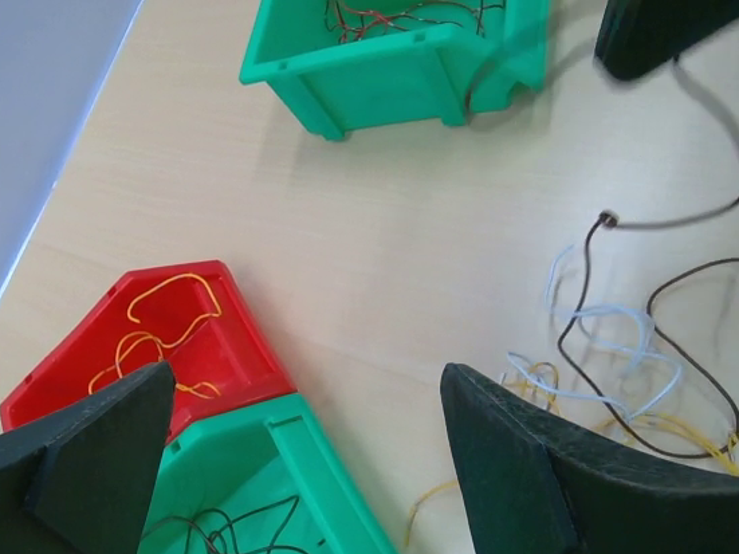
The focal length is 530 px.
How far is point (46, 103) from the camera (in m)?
0.541
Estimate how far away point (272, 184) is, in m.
0.407
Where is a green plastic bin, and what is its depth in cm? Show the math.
Location: (399, 77)
Endpoints: (244, 63), (546, 63)
Size in the image = 546 − 244 = 302 px
Real size ≈ 18.3 cm
Depth = focal length × real size / size in the image = 530 × 18.3 / 302 = 32.1 cm
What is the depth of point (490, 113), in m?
0.334
